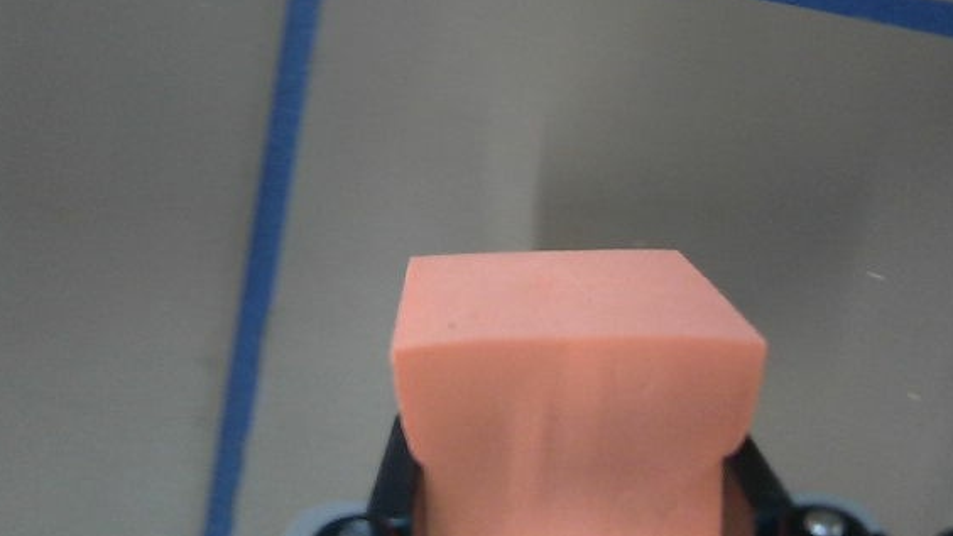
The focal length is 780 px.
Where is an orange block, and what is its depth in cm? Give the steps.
Location: (578, 388)
Edge pixels: (401, 412), (751, 412)
Span in the image = 751 − 401 = 350 px
Real span ≈ 5.8 cm
Depth = focal length × real span / span in the image = 780 × 5.8 / 350 = 12.9 cm
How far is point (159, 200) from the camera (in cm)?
24.2
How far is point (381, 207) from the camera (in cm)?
24.0
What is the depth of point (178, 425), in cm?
24.9
